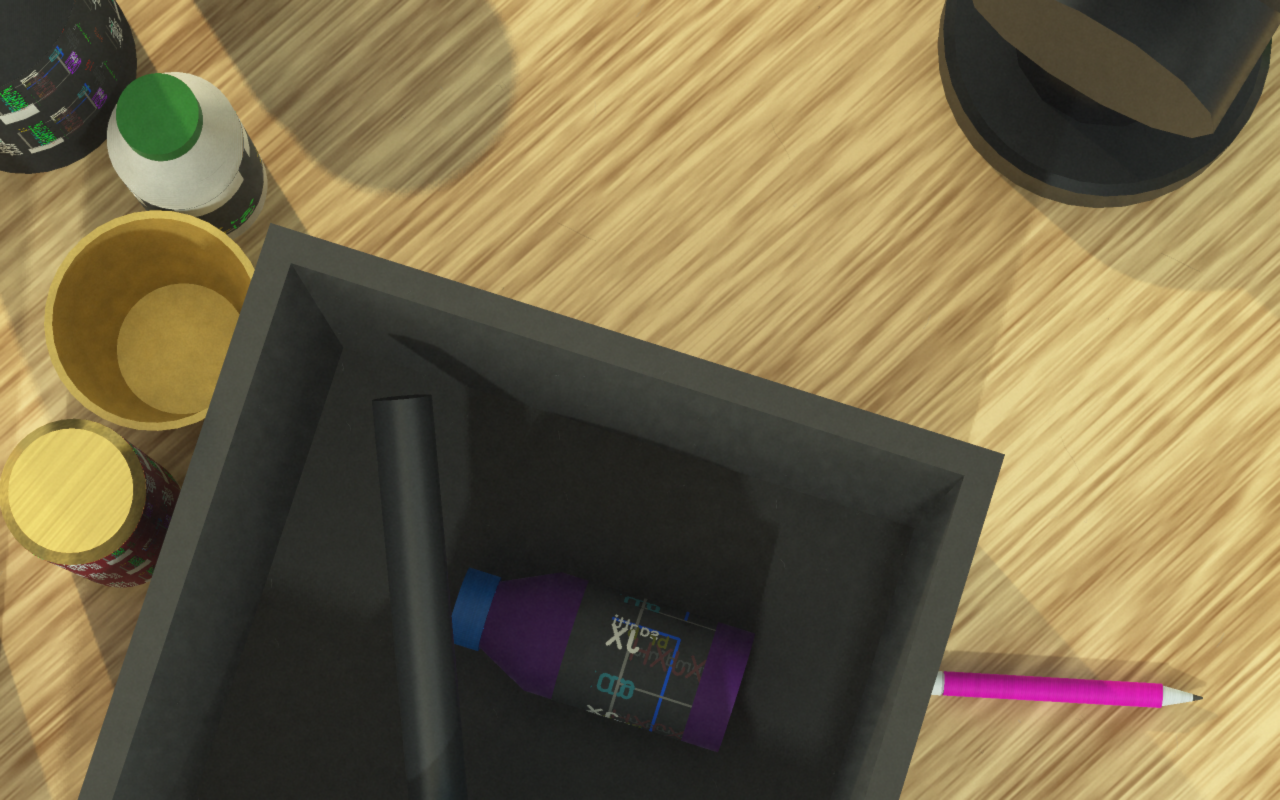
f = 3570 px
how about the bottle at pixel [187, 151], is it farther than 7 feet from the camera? no
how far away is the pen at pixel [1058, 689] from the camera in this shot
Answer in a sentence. That's 4.6 feet.
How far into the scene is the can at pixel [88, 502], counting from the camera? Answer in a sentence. It's 4.2 feet away.
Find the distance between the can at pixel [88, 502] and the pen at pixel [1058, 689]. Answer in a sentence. It comes to 1.3 feet.
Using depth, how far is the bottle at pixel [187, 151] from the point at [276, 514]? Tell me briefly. approx 0.5 feet
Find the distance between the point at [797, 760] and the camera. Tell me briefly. Around 4.6 feet.
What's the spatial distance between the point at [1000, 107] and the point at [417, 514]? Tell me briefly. Best guess: 1.0 feet.
